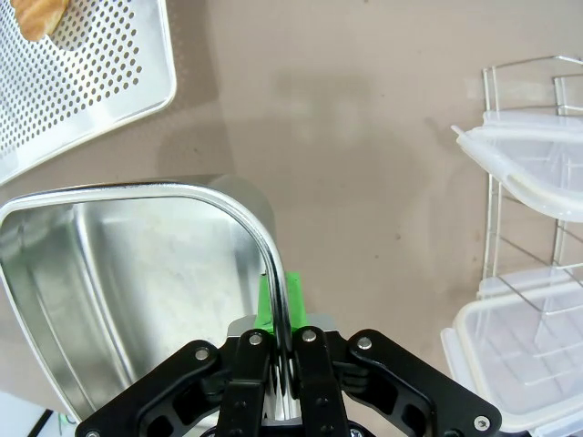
Query: The point at (343, 362) vs the point at (407, 156): is the first one farther from the camera?
Result: no
Query: For this image, determine the depth of the point at (368, 25). Report lengths in inches.
Result: ~9.3 inches
Query: For this image, determine the depth of the point at (517, 369). Report lengths in inches.
Result: ~8.1 inches
Query: i need the depth for the point at (442, 191)
Report lengths in inches.
Result: ~10.7 inches
Query: How far is the point at (304, 68) from where the picture was taken? Report lengths in inches.
Result: ~10.0 inches
Query: Measure how far the point at (83, 152) and the point at (343, 362) are from each other. Report lengths in inches.
Result: ~12.9 inches
Query: Roughly how far is the point at (368, 25) from the point at (407, 156) in the actual scene? Report lengths in inches.
Result: ~4.7 inches
